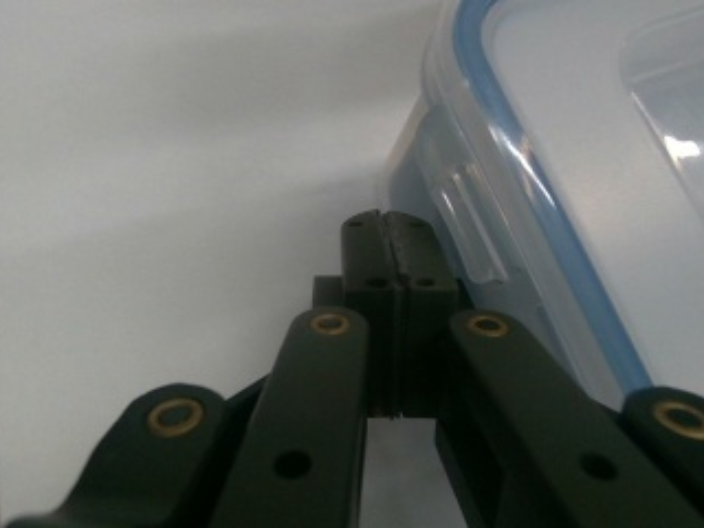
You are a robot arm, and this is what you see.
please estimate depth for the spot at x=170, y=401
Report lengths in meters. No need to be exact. 0.06 m
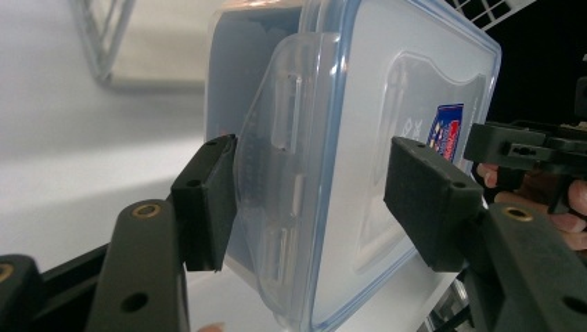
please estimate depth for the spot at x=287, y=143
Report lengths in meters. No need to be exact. 0.09 m
